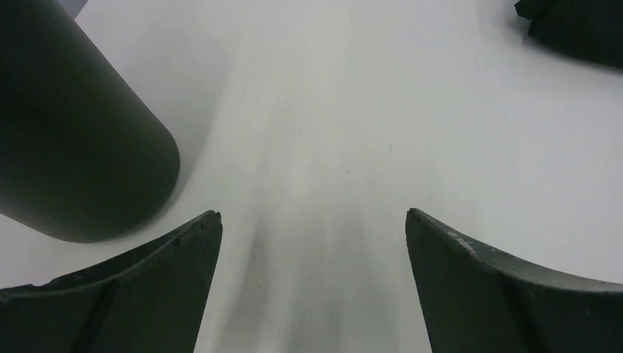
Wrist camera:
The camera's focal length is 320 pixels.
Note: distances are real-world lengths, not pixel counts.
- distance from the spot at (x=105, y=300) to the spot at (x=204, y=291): 6.2 cm
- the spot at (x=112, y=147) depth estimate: 16.1 cm
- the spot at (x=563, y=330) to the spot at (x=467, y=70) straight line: 25.5 cm
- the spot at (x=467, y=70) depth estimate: 26.6 cm
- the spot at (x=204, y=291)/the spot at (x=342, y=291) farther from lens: the spot at (x=342, y=291)
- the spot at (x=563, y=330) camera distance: 5.5 cm
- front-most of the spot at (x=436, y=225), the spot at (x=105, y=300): the spot at (x=105, y=300)
